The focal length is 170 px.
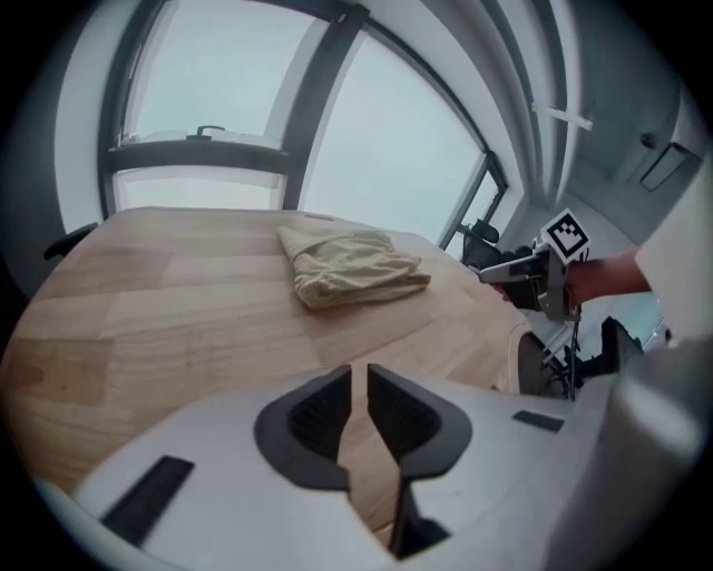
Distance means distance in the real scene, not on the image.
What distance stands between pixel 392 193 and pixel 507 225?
1998mm

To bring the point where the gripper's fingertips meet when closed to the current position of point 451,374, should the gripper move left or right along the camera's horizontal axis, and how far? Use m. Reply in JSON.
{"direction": "right", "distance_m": 0.120}

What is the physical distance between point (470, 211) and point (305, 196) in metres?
1.894

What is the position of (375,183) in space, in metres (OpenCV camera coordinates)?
(0.119, -0.649, 0.976)

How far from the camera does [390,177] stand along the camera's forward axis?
0.997m

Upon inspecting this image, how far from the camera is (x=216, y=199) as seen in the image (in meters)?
0.592

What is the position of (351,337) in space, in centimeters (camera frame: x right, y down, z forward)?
(-0.7, 6.2, 19.2)

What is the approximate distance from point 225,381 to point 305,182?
93.1cm

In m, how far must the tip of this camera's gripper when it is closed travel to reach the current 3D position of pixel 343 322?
0.100

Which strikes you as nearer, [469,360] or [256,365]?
[256,365]

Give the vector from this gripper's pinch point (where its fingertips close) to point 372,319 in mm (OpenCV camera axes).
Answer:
(13, -5, 118)

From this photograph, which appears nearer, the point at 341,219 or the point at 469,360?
the point at 469,360

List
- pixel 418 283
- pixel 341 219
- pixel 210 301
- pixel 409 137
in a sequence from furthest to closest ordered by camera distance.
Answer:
pixel 409 137, pixel 341 219, pixel 418 283, pixel 210 301

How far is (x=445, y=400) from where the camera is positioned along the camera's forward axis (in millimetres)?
60

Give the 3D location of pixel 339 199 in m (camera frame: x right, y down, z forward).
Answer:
(-0.109, -0.511, 0.935)

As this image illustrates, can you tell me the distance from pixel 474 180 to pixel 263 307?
2065mm

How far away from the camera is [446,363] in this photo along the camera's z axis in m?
0.210

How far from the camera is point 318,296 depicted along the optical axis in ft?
0.705

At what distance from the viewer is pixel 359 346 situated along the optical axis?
0.611ft

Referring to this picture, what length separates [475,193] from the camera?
1.416 metres

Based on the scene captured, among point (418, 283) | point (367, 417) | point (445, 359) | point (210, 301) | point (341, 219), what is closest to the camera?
point (367, 417)

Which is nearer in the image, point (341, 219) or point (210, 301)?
point (210, 301)

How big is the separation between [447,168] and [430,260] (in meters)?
1.168

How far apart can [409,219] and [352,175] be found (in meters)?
0.652

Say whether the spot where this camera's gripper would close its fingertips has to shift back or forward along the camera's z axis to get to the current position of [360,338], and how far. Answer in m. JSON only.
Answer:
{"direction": "forward", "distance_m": 0.086}

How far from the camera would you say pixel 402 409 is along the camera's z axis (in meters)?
0.072

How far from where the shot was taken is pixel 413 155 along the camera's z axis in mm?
959
